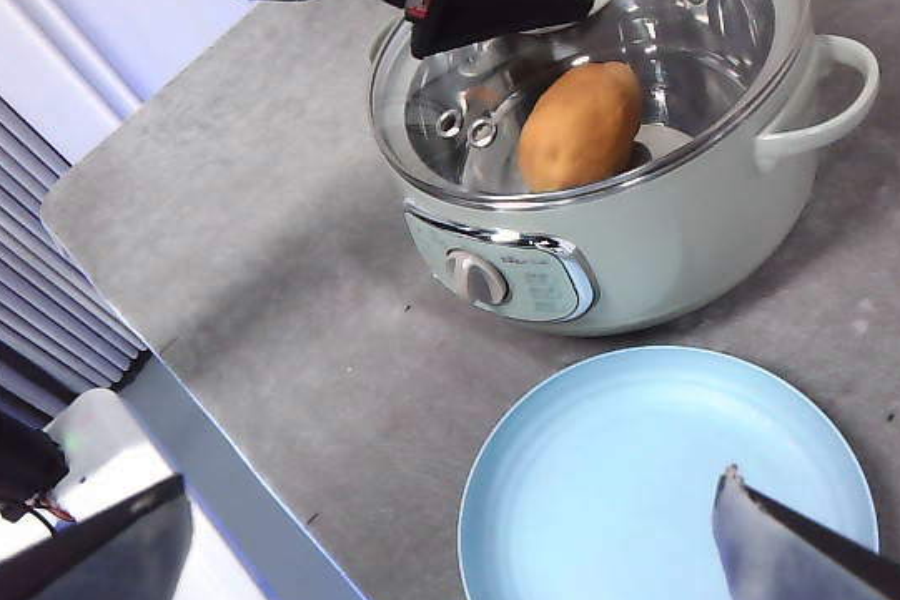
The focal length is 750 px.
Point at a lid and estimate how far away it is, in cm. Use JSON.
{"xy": [706, 27], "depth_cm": 45.8}
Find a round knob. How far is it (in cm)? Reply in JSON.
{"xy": [478, 281], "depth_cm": 41.0}
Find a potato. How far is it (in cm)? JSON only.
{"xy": [578, 137], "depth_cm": 41.9}
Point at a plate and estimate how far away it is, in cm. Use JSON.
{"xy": [593, 572], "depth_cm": 38.9}
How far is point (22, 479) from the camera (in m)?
0.53
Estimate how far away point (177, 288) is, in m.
0.64
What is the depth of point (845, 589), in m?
0.10
